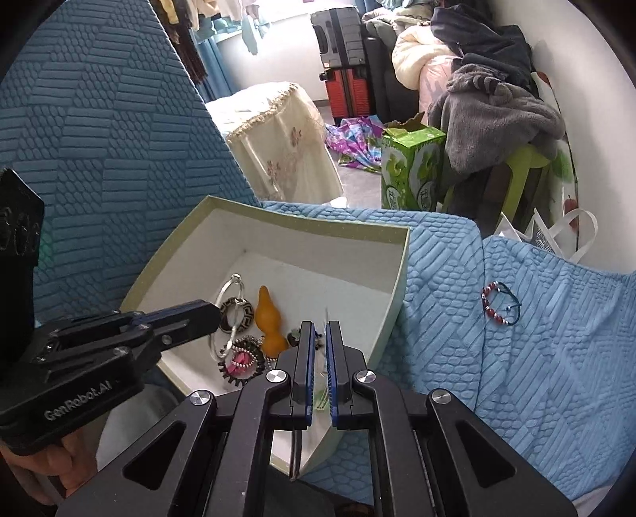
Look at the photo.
**How far would I have to move to get from pixel <410, 209> to pixel <222, 197> in a straight line? [millimeters] Leave out the unit.**
600

**I'm checking: pixel <404, 183> further than 300 mm from the camera? Write 1 for yes and 0 for no.**
1

**For this image, determine the depth of pixel <517, 241>. [millimeters] Leave out the unit.**
251

**Estimate the real-world distance between pixel <517, 241> and pixel <177, 216>. [millimeters] Leave out the unit.**
456

**With pixel <222, 197> as zero, what's the depth of pixel <410, 209>? [millimeters] Leave out the unit.**
399

**If I'm looking through this camera, how far away is pixel <177, 216>? [millimeters] Leave out the unit.**
273

**Work out how far pixel <517, 283> is from the camera's viewpoint. [millimeters] Leave out the unit.**
221

**What depth does the camera see pixel <427, 343> at? [millimeters] Leave out the unit.**
218

